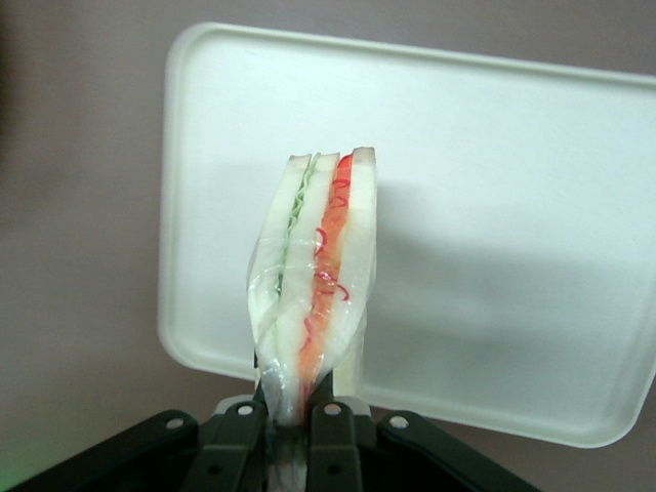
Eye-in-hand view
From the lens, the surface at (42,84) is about 307mm away.
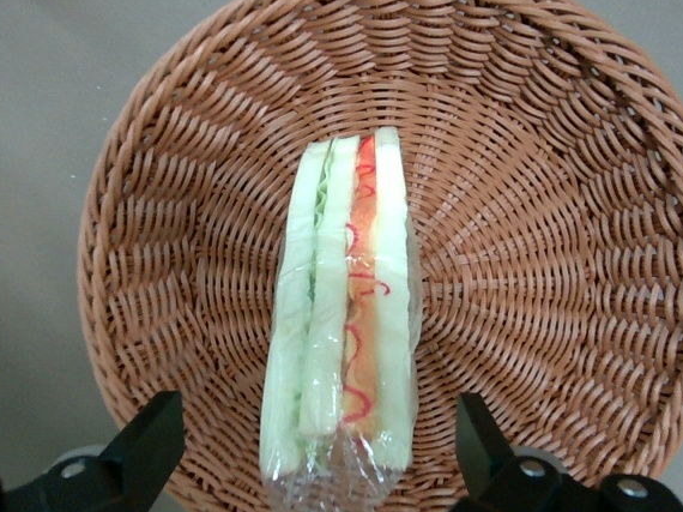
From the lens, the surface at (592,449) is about 222mm away.
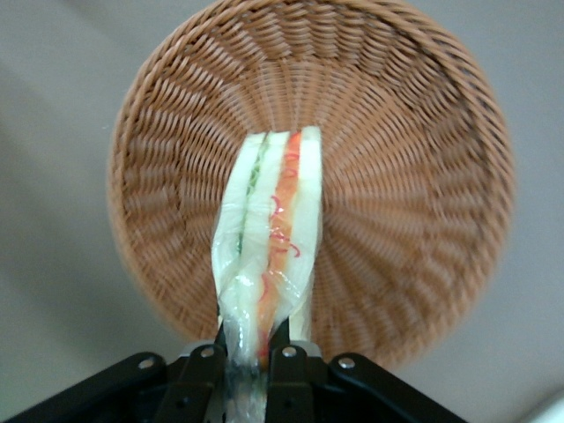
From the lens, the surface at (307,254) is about 147mm away.
